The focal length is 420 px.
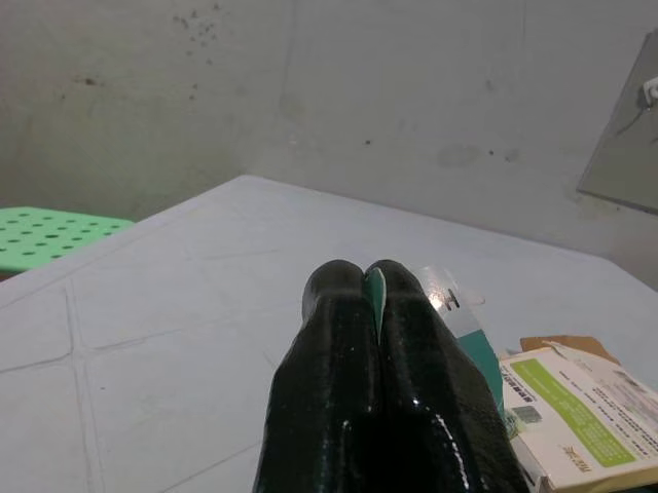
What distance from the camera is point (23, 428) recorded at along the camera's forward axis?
191mm

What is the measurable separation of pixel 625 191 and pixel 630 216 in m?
0.06

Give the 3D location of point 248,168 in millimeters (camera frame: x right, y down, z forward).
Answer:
(-177, -166, 878)

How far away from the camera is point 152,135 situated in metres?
0.86

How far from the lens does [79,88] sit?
0.85 meters

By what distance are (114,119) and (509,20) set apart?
835 mm

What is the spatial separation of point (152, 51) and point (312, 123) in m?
0.35

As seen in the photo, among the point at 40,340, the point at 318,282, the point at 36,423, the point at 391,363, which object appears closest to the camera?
the point at 391,363

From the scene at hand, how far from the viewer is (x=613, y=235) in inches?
34.73

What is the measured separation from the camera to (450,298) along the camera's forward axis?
0.12 meters

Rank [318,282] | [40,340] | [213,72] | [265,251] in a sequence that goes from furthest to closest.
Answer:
[213,72], [265,251], [40,340], [318,282]

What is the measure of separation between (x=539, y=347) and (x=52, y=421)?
33.6 centimetres

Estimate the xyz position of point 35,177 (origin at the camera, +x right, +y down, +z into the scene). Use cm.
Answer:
(-64.6, -15.4, 89.9)

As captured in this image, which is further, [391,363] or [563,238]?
[563,238]

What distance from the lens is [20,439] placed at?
0.19m

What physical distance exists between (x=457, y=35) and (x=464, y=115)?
6.33 inches

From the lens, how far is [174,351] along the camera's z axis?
26.7cm

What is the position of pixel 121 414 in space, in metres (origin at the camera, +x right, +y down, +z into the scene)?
(-0.108, 0.085, 0.212)

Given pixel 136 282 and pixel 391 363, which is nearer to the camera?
pixel 391 363

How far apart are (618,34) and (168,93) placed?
909 millimetres

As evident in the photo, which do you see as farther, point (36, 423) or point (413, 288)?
point (36, 423)

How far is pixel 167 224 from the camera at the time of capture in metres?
0.48

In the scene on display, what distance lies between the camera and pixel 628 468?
0.22 meters
